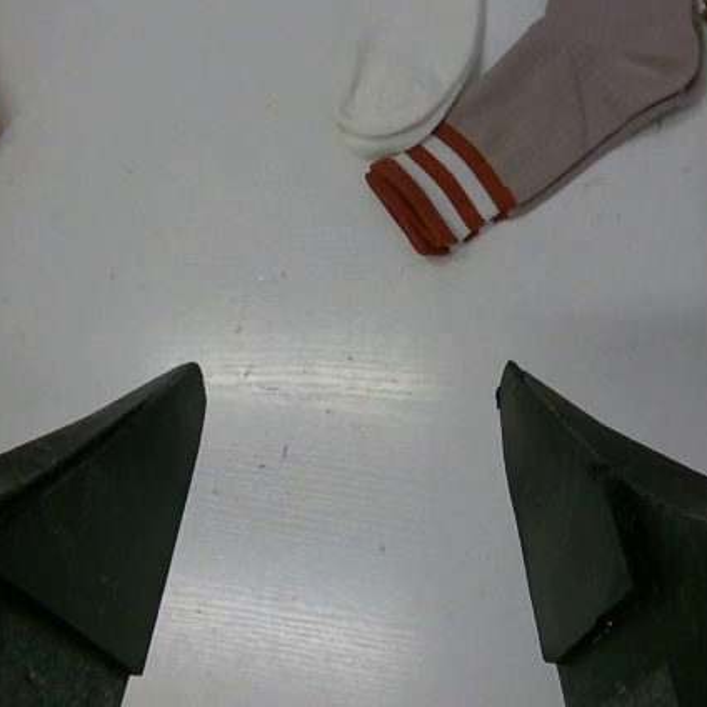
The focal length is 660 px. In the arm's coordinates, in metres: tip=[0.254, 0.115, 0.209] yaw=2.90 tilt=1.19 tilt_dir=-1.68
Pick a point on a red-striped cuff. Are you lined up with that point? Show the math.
Red-striped cuff: pixel (442, 190)
Where the gripper would land, going straight down: (485, 448)
Gap right in the picture ~ -0.015 m
Gap up in the picture ~ 0.140 m
Picture right, in the arm's axes = (cos(yaw), sin(yaw)) = (cos(2.90), sin(2.90)) = (-0.971, 0.239)
Picture up, in the arm's axes = (-sin(yaw), cos(yaw)) = (-0.239, -0.971)
Move = gap right * picture right + gap up * picture up = -0.015 * (-0.971, 0.239) + 0.140 * (-0.239, -0.971) = (-0.019, -0.140) m
Goal = tip + move = (0.254, 0.115) + (-0.019, -0.140) = (0.235, -0.025) m
Distance to move = sqrt((-0.019)**2 + (-0.140)**2) = 0.141 m
Lined up (within 0.02 m)? 0.141 >= 0.02, so no
